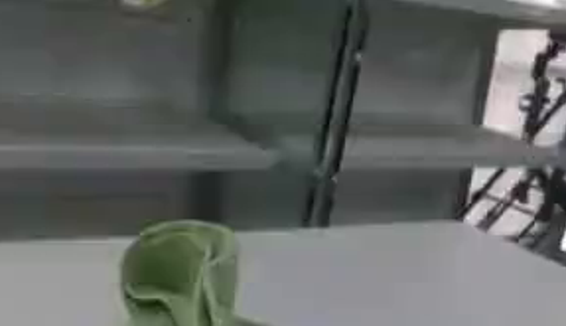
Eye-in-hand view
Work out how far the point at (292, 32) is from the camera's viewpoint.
163 cm

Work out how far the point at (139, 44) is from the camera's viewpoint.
149 cm

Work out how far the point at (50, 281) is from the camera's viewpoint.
49 cm

